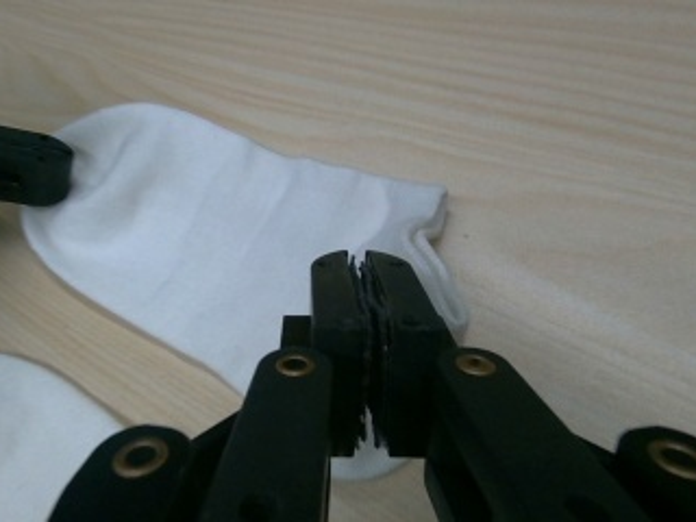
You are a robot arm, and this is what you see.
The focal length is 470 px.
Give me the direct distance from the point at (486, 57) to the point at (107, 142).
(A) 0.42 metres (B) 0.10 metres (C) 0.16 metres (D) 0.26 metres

(C) 0.16 metres

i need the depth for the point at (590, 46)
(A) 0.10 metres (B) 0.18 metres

(B) 0.18 metres

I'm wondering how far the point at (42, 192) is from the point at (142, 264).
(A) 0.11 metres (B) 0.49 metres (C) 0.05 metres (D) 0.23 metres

(C) 0.05 metres

